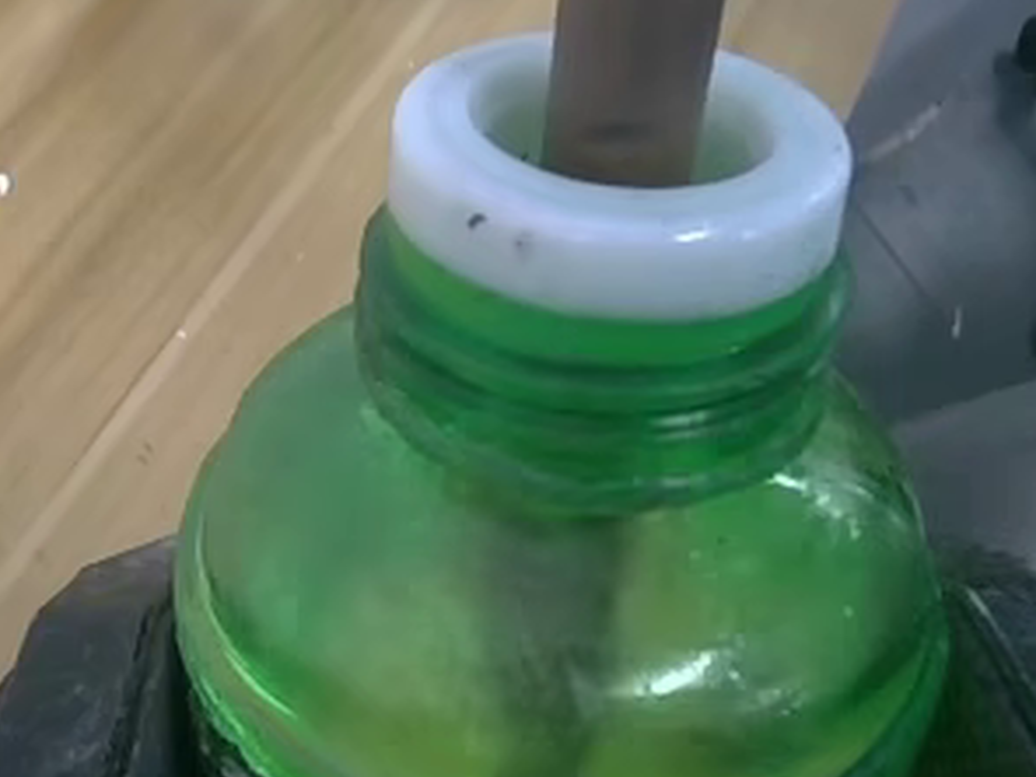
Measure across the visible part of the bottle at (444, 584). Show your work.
Real size ≈ 4.0 cm
Opposite edges: (179, 624), (920, 515)
Apparent size = √((920 − 179)² + (624 − 515)²) = 749 px
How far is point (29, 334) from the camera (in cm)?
26.2
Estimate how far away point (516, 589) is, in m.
0.065
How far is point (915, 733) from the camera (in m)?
0.073
